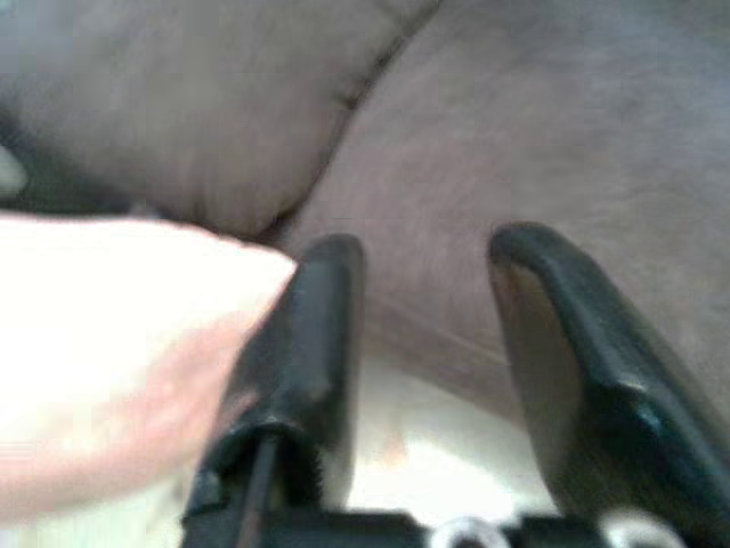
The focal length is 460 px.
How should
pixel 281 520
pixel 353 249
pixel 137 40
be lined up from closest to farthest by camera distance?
pixel 281 520
pixel 353 249
pixel 137 40

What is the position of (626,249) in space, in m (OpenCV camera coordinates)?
(0.167, -0.011, 0.295)

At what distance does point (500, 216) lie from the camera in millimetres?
325

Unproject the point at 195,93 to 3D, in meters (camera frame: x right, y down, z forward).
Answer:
(-0.116, -0.118, 0.312)

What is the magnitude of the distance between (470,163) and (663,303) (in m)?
0.16

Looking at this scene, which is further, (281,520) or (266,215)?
(266,215)

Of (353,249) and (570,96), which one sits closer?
(353,249)

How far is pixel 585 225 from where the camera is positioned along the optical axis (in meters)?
0.30

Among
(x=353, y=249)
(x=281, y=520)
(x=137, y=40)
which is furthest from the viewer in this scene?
(x=137, y=40)

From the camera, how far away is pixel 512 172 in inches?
13.08

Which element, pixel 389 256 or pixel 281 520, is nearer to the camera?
pixel 281 520

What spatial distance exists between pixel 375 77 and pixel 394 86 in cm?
2.3

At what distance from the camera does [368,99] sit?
402 millimetres

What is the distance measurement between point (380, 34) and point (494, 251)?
0.37 metres

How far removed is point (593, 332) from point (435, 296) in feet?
0.91

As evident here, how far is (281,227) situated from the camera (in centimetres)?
37.4

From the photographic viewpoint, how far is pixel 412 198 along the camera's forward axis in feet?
1.15

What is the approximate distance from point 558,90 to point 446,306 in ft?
0.61

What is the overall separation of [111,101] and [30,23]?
88 millimetres

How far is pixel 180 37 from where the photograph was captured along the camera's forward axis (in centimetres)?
31.6

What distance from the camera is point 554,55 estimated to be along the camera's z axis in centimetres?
36.8

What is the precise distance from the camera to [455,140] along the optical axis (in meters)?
0.36

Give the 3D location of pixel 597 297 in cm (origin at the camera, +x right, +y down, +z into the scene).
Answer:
(3.3, 0.4, 6.6)
